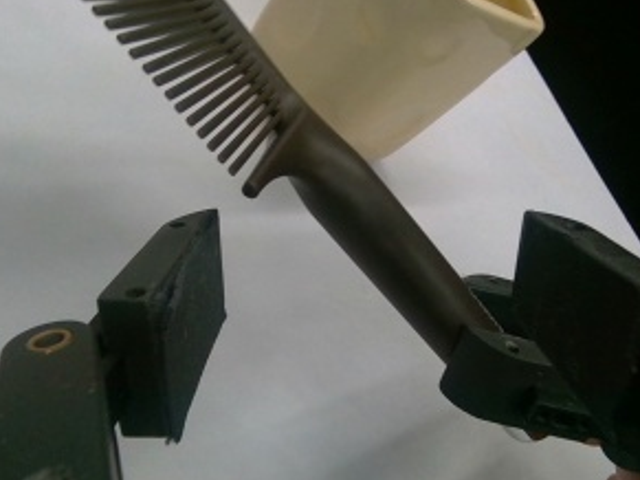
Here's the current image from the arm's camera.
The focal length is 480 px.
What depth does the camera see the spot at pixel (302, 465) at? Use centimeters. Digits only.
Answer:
17.6
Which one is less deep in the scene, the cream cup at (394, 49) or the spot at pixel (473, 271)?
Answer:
cream cup at (394, 49)
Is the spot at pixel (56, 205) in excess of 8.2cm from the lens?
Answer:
Yes.
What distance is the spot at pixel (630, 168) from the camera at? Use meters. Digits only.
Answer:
1.088
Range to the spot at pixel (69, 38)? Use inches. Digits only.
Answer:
7.9
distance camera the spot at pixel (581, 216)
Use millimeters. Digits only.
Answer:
424
